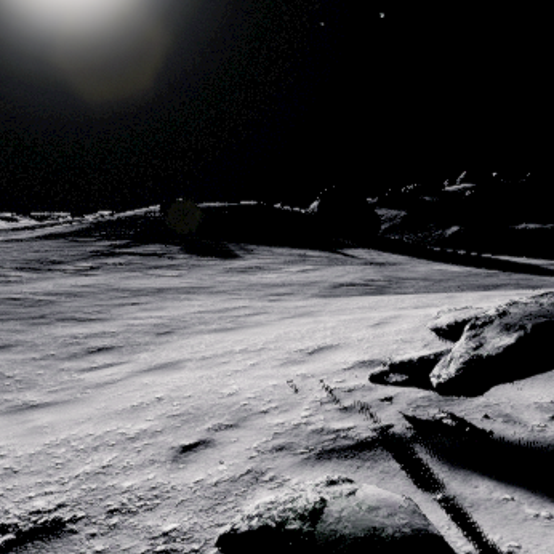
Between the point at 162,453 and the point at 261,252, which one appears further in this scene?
the point at 261,252

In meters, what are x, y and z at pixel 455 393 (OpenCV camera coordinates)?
(1.16, 0.79, 3.57)

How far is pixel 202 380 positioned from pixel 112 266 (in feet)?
49.8

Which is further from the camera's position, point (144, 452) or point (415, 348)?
point (415, 348)

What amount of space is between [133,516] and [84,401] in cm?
295

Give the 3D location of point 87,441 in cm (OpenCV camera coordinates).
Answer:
(-171, 148, 438)

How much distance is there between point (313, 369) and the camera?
5.59 meters

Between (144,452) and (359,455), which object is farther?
(144,452)

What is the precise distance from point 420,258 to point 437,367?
2198cm

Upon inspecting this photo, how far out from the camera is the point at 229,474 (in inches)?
136

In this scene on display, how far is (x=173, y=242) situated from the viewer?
84.7 feet

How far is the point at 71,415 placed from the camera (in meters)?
5.15

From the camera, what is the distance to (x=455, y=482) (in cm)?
304

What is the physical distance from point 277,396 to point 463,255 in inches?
1005

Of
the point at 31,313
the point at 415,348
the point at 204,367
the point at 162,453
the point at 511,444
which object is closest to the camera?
the point at 511,444

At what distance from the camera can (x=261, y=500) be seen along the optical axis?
3076 mm

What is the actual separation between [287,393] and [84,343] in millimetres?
5486

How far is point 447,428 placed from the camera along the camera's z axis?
3749 mm

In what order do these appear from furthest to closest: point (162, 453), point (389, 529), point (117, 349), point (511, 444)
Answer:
point (117, 349) → point (162, 453) → point (511, 444) → point (389, 529)

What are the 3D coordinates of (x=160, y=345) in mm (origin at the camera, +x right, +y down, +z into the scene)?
(-2056, 1208, 8724)

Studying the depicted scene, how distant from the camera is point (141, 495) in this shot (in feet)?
10.8

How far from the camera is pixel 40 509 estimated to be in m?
3.26

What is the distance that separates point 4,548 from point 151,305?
410 inches
